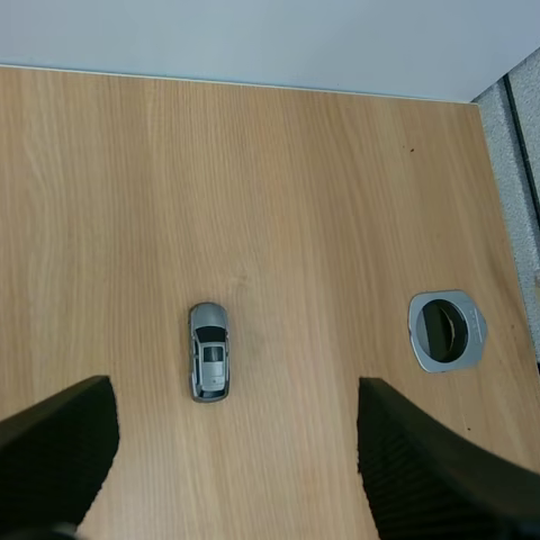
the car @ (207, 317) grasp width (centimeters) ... 2.5
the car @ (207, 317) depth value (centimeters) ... 30.1
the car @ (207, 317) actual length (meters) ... 0.067
